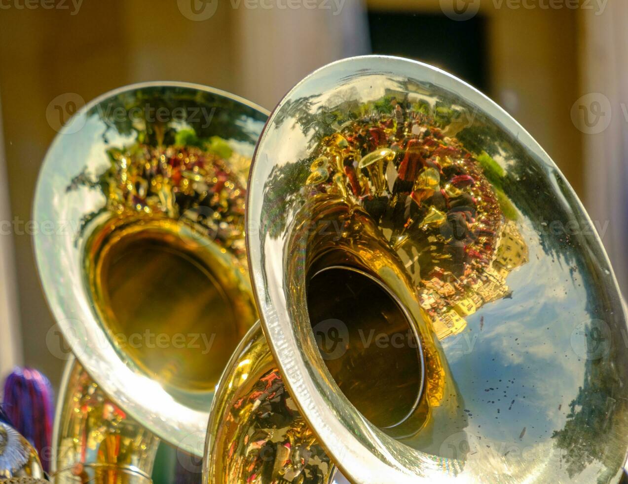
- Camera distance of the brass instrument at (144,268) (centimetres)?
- About 190.7 cm
